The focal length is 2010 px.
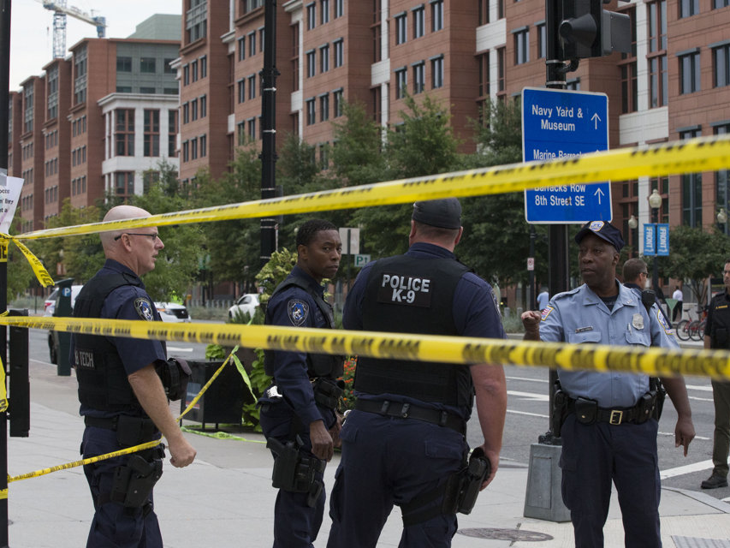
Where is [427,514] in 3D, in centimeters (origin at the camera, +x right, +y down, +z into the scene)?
(25, 98, 821)

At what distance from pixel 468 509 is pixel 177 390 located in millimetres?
1756

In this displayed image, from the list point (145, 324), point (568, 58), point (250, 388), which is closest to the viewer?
point (145, 324)

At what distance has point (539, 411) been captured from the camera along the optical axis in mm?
30680

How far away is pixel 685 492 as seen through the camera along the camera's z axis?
1791 cm

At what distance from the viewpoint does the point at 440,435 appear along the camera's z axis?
27.1ft

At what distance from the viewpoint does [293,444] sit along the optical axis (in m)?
10.7

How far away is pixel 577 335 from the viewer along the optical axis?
417 inches

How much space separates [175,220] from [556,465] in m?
7.16

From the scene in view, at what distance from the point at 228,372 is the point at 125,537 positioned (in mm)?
14743

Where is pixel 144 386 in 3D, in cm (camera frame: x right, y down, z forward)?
(-96, 49, 874)

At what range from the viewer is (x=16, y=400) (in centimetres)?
950

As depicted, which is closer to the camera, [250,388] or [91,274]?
[250,388]

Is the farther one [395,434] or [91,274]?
[91,274]

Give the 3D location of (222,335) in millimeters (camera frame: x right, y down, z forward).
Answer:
(-465, 199, 6547)

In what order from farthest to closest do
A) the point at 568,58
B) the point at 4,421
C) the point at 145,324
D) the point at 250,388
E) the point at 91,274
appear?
the point at 91,274, the point at 250,388, the point at 568,58, the point at 4,421, the point at 145,324

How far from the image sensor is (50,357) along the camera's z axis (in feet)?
175

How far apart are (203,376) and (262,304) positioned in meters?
1.24

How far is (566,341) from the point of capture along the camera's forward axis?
1062cm

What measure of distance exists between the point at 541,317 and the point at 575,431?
0.86 m

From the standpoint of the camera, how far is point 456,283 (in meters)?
8.30

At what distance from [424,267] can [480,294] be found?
0.96ft

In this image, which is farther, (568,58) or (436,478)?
(568,58)
